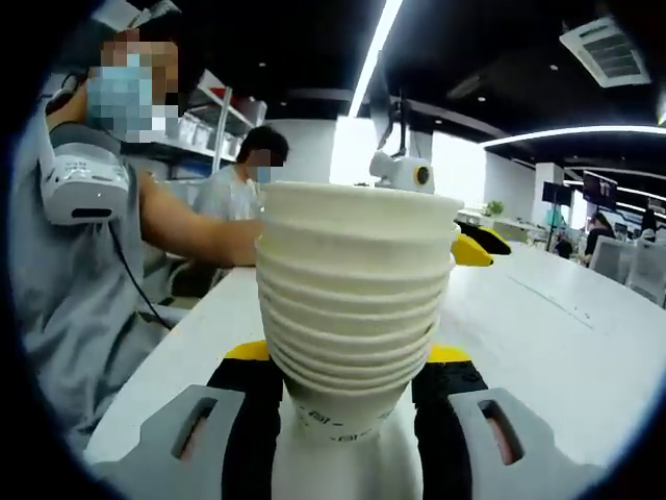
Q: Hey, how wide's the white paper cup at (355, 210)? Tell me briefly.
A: 1.1 cm or so.
